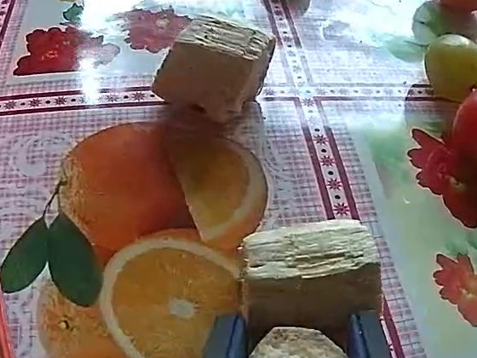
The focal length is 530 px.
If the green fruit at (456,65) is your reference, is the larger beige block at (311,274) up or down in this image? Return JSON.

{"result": "down"}

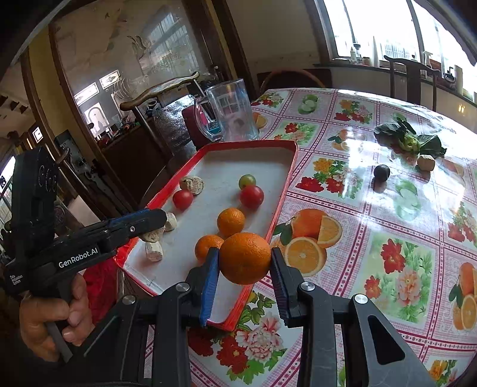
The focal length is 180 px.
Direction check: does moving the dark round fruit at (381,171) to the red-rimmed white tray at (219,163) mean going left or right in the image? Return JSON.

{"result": "left"}

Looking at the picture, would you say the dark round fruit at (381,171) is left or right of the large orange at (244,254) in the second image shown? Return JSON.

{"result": "right"}

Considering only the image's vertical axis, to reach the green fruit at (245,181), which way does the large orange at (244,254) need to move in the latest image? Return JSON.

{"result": "up"}

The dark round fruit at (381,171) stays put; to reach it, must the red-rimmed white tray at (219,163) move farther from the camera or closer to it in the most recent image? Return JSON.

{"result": "closer"}

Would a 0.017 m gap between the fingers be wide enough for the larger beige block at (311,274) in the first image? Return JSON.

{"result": false}

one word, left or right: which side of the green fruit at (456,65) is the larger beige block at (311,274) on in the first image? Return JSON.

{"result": "left"}

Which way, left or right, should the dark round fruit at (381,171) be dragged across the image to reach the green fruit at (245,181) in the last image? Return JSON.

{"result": "left"}

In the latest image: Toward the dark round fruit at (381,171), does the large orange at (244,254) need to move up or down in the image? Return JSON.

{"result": "up"}

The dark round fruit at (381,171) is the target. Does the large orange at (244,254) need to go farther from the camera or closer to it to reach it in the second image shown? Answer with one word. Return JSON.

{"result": "farther"}

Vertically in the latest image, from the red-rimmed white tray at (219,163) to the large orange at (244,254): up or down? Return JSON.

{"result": "down"}

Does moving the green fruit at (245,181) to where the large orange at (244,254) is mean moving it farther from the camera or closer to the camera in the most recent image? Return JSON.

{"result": "closer"}

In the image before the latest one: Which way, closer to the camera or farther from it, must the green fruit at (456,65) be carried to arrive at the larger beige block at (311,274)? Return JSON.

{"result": "closer"}

